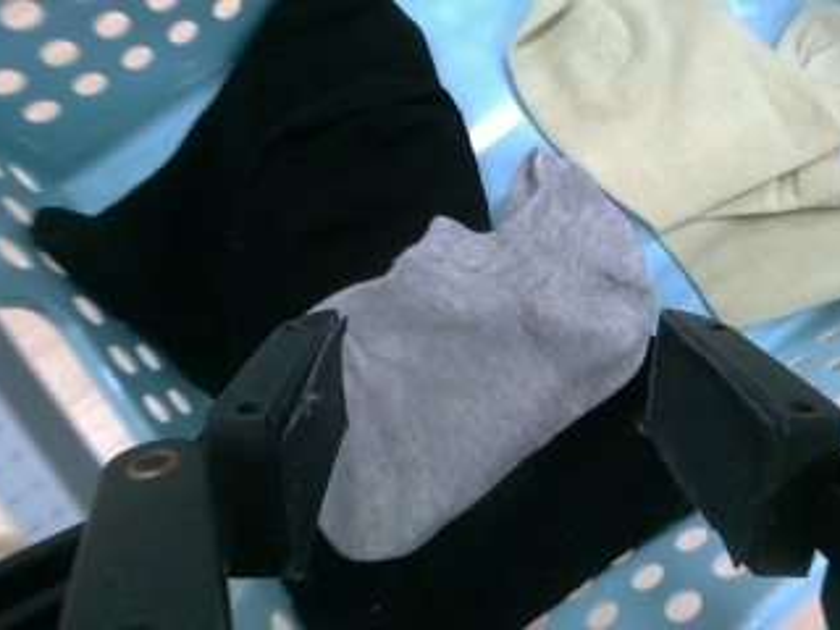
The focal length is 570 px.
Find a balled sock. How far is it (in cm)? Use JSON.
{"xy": [318, 166], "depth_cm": 17.1}
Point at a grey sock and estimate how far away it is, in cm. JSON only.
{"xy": [494, 339], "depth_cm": 17.7}
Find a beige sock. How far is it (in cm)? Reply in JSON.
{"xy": [691, 114], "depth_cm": 20.0}
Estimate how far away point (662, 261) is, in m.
0.205
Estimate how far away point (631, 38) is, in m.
0.205
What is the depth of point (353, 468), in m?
0.165
